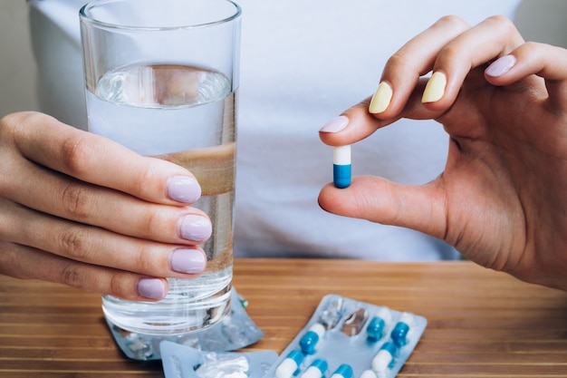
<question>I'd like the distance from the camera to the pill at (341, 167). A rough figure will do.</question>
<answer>45 centimeters</answer>
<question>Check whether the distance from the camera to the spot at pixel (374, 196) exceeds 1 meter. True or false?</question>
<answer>false</answer>
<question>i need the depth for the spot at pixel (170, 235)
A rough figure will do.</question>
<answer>41 centimeters</answer>
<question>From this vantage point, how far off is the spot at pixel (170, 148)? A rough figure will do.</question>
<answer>40 centimeters</answer>
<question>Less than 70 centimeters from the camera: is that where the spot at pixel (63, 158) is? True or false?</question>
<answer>true</answer>
